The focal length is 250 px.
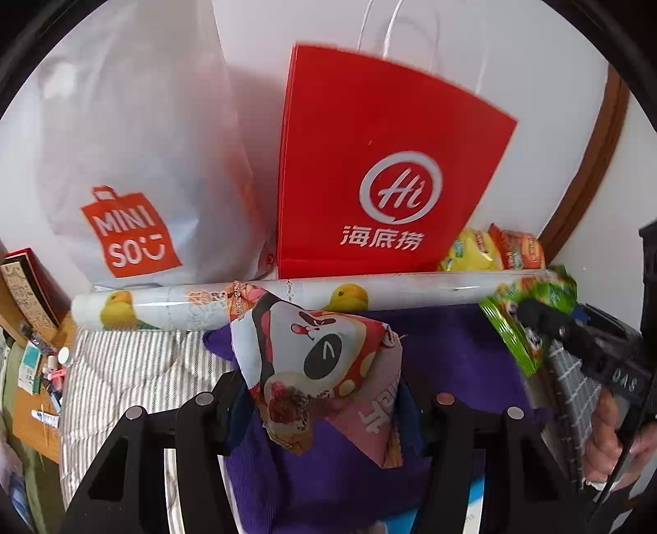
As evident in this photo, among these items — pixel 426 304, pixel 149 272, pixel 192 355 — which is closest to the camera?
pixel 149 272

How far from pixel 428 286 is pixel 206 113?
0.917 ft

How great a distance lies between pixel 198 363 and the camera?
0.236 meters

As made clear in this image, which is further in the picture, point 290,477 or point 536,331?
point 290,477

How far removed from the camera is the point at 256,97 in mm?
218

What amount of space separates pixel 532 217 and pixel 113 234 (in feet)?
2.518

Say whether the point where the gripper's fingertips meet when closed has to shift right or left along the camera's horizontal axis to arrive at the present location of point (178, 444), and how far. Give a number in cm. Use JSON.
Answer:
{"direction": "left", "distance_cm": 4.0}

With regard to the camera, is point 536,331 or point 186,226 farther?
point 186,226

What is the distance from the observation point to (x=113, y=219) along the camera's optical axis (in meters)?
0.157

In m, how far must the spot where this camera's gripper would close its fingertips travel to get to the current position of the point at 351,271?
0.185

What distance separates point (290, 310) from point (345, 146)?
15.3 centimetres

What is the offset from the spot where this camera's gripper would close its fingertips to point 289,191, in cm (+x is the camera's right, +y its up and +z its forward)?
(-3.0, 11.7, 7.9)

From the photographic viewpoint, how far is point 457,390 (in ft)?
0.830

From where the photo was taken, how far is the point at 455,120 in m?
0.162

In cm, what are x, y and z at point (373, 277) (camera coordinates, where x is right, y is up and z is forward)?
(5.3, 0.8, 26.7)

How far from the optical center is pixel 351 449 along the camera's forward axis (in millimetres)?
203

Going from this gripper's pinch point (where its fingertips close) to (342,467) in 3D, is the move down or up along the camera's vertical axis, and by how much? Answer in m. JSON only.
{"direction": "down", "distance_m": 0.135}

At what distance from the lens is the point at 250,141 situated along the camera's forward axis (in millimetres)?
254

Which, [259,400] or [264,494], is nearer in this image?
[259,400]

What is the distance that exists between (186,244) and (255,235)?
88 millimetres

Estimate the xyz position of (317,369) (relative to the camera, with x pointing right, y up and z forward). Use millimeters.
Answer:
(-2, -28, 79)

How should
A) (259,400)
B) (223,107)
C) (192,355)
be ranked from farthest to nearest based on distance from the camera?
1. (192,355)
2. (223,107)
3. (259,400)

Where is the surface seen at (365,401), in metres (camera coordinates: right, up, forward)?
(0.015, -0.042, 0.084)

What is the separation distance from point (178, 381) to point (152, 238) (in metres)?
0.146

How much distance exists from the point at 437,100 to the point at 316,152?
113 millimetres

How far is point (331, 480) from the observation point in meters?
0.180

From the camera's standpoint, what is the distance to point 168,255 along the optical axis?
0.643ft
